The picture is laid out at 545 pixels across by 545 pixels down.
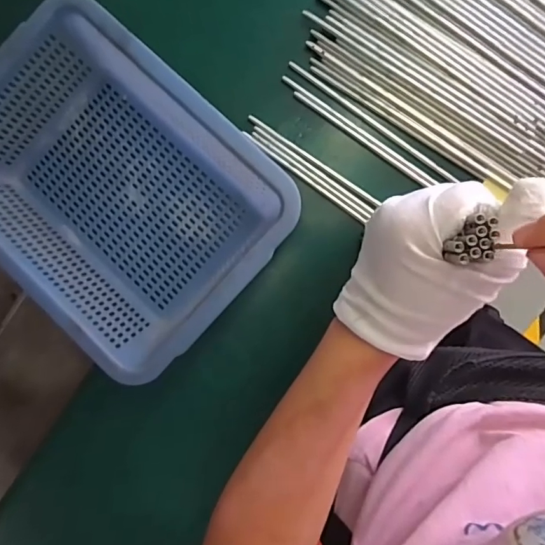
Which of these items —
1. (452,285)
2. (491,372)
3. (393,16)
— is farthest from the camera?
(393,16)

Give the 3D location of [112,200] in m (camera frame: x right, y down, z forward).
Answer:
(-0.173, -0.078, 0.481)

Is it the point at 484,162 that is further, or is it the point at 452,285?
the point at 484,162

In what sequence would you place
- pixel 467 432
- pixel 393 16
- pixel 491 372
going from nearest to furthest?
pixel 467 432 < pixel 491 372 < pixel 393 16

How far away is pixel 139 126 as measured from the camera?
1.560ft

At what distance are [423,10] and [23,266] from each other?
45.1 centimetres

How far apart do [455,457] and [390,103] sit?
320mm

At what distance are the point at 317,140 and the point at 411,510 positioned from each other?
33.1 cm

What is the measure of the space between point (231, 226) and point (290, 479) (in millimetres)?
267

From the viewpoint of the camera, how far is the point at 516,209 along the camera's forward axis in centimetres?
23.1

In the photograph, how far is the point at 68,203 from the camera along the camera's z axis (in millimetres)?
482

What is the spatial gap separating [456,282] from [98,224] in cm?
37.5

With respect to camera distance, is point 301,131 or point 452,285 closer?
point 452,285

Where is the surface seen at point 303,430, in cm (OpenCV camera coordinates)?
(1.7, 9.2, 28.2)

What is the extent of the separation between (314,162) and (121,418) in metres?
0.34

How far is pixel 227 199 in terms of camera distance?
1.571ft

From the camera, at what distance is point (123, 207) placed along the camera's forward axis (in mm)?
480

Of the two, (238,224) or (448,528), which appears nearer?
(448,528)

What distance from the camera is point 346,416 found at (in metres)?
0.28

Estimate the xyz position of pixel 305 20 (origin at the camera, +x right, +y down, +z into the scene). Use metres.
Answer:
(0.033, -0.259, 0.454)

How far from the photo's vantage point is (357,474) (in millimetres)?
386

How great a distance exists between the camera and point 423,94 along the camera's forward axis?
1.480ft

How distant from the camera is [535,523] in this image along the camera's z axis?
238mm
